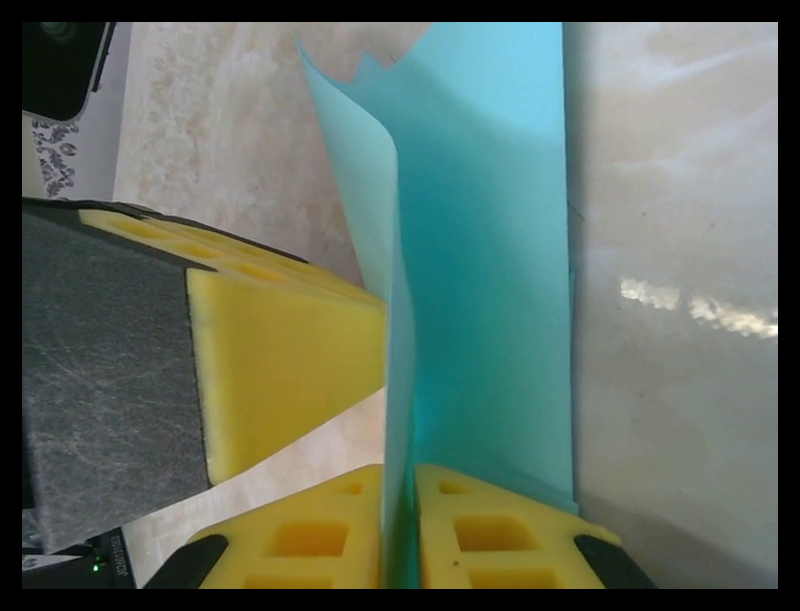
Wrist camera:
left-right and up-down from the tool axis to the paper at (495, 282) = Right by 18mm, up by 37mm
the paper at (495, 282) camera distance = 92mm
